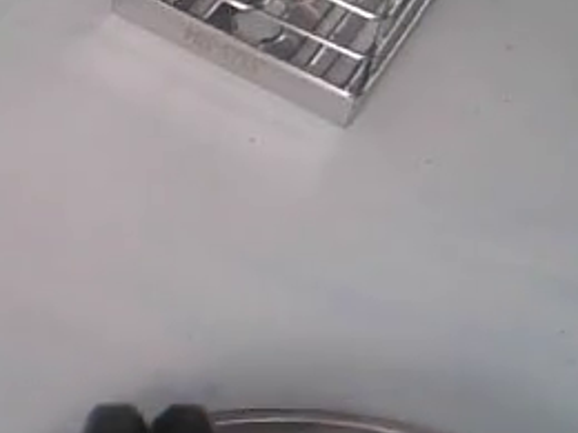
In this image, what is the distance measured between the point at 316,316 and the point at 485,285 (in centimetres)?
5.6

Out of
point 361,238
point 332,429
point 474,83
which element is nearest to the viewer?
point 332,429

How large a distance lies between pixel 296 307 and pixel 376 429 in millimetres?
45

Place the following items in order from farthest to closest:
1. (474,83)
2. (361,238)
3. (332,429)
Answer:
(474,83) → (361,238) → (332,429)

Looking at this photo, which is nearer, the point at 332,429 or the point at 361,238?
the point at 332,429

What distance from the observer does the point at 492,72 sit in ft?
1.352

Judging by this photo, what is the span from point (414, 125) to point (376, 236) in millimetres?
53

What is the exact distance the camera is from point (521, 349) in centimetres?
33.9

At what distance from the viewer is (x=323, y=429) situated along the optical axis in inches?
11.90

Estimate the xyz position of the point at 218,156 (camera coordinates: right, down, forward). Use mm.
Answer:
(-23, -20, 362)

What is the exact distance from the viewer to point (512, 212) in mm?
372

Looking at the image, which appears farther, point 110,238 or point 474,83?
point 474,83

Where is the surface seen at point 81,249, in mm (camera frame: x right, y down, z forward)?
(-63, 10, 328)

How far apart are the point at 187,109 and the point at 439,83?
0.094 m

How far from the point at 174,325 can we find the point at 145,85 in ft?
0.319

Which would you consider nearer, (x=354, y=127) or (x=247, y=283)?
(x=247, y=283)

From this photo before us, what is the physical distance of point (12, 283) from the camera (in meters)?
0.316

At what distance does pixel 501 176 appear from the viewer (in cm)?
38.1

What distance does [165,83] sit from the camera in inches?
14.86

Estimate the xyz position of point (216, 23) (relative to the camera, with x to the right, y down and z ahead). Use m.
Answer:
(-0.025, -0.068, 0.383)

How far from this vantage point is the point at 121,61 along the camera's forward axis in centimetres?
38.0

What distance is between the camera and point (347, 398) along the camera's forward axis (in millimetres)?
316

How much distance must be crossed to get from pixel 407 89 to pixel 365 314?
0.100m
